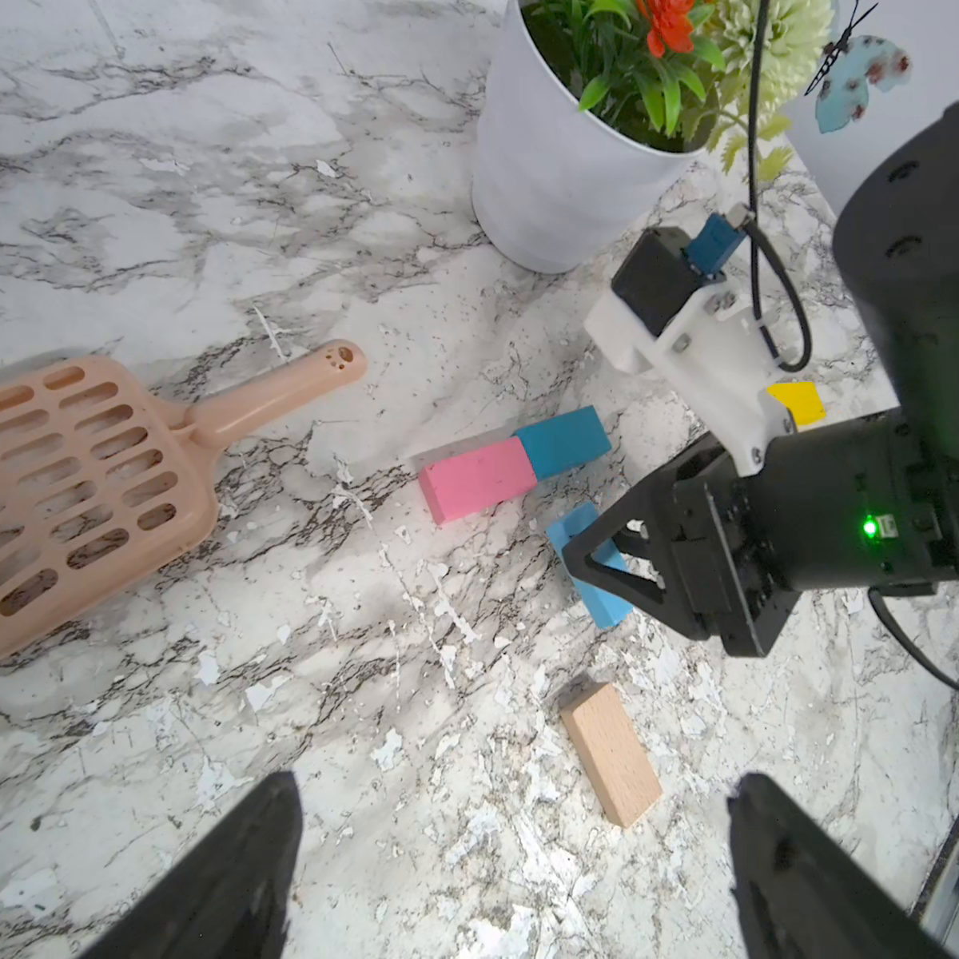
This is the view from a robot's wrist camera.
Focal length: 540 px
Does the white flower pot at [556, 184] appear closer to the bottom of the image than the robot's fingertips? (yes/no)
No.
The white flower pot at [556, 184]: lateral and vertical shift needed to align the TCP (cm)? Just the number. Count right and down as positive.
2.4, -9.4
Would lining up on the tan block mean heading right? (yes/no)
Yes.
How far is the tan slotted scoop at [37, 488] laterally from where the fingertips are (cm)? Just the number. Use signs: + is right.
-18.0
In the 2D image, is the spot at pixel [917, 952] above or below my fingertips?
Below.
